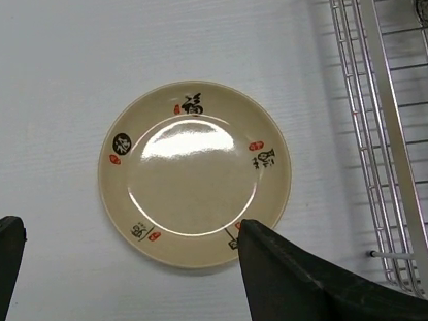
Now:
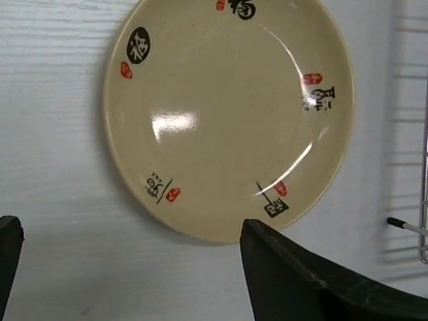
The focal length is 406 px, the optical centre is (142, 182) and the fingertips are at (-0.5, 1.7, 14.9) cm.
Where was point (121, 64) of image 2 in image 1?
[110, 156]
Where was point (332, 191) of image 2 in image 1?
[300, 230]
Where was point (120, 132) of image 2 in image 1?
[112, 199]
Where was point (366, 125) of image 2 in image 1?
[320, 173]
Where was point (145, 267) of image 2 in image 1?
[140, 292]
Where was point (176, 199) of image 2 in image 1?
[157, 239]
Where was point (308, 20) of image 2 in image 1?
[242, 107]
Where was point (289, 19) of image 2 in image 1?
[229, 110]
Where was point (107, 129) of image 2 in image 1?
[102, 198]
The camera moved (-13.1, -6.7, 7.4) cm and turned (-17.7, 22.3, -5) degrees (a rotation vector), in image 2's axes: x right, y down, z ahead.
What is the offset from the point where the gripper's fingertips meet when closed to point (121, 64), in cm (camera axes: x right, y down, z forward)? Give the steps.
Match in image 1: (110, 156)
Lens distortion: small
With the camera's turn undone = (110, 156) rotated by (17.7, -22.3, 5) degrees = (-65, -1)
Shift in x = -65 - 121 = -186 px
Pixels from centre = -65 - 142 = -207 px
Depth = (focal length * move right - pixels from centre * move ahead) / shift = (406 * (-13.1) - (-207) * 7.4) / (-186) = (-5318.6 - (-1531.8)) / (-186) = -3786.8 / (-186) = 20.4 cm
Right of the camera = (x - centre x) * depth / focal length = (121 - 142) * 20.4 / 406 = -1.1 cm
Down from the camera = (y - centre y) * depth / focal length = (64 - 182) * 20.4 / 406 = -5.9 cm
Offset = (right, down, depth) - fingertips = (-1.1, -5.9, 20.4) - (-0.5, 1.7, 14.9) = (-0.6, -7.6, 5.5) cm
Between the fingers? no
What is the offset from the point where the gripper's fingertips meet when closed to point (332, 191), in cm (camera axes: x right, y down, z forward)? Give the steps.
Match in image 1: (300, 230)
Lens distortion: small
With the camera's turn undone = (300, 230) rotated by (17.7, -22.3, 5) degrees = (135, 109)
Shift in x = 135 - 332 = -197 px
Pixels from centre = 135 - 142 = -7 px
Depth = (focal length * move right - pixels from centre * move ahead) / shift = (406 * (-13.1) - (-7) * 7.4) / (-197) = (-5318.6 - (-51.8)) / (-197) = -5266.8 / (-197) = 26.7 cm
Right of the camera = (x - centre x) * depth / focal length = (332 - 142) * 26.7 / 406 = 12.5 cm
Down from the camera = (y - centre y) * depth / focal length = (191 - 182) * 26.7 / 406 = 0.6 cm
Offset = (right, down, depth) - fingertips = (12.5, 0.6, 26.7) - (-0.5, 1.7, 14.9) = (13.0, -1.1, 11.8) cm
Between the fingers? no
